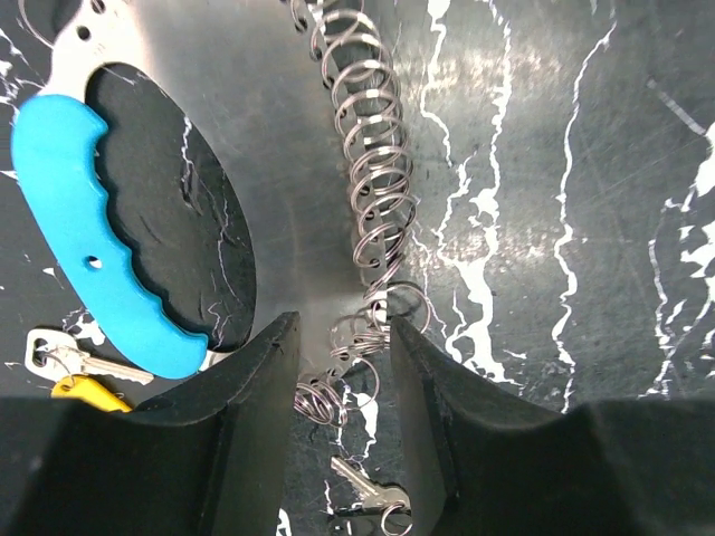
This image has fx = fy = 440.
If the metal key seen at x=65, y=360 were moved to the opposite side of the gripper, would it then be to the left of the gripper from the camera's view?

no

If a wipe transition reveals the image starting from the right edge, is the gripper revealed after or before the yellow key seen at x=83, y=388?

before

